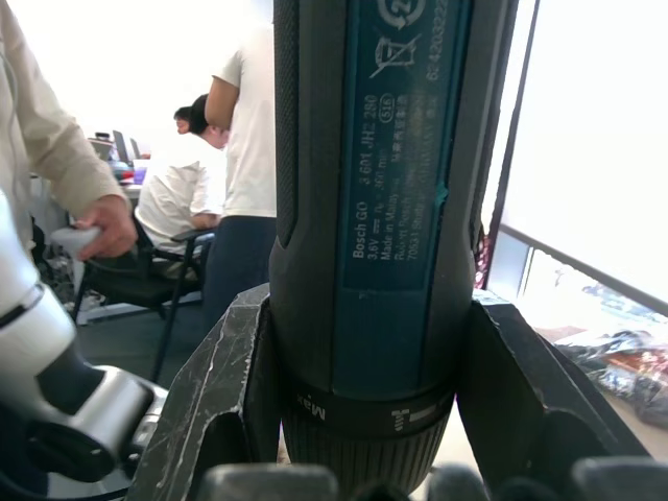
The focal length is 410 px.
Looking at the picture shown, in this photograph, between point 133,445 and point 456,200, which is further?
point 133,445

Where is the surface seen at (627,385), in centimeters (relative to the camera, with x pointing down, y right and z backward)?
(18.6, 40.2, -55.7)

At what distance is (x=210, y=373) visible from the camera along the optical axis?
6.3 centimetres

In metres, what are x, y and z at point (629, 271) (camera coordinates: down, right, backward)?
(0.052, 0.685, -0.943)

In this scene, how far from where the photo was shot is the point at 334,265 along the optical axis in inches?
2.49

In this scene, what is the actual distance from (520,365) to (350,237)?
0.032 metres

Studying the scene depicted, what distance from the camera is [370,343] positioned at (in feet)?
0.222

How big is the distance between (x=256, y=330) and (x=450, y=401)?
4.1cm

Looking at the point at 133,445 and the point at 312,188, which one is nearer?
the point at 312,188

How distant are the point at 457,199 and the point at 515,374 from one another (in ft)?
0.091

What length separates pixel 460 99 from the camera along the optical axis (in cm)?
5.8

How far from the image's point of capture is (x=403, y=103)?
0.057 m

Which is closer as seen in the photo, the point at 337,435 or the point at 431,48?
the point at 431,48

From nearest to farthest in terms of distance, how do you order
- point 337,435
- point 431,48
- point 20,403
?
point 431,48 < point 337,435 < point 20,403

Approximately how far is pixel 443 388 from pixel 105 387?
0.307 metres

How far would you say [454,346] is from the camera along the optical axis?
0.074 metres

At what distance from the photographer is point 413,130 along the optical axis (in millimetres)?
58

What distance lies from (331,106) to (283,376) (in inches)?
1.96

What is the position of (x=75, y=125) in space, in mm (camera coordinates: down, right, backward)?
(-211, -442, -695)

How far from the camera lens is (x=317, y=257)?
64 millimetres

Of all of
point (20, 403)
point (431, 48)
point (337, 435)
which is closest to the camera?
point (431, 48)

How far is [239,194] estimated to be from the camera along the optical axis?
3.801 feet

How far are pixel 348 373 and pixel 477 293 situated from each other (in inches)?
1.17
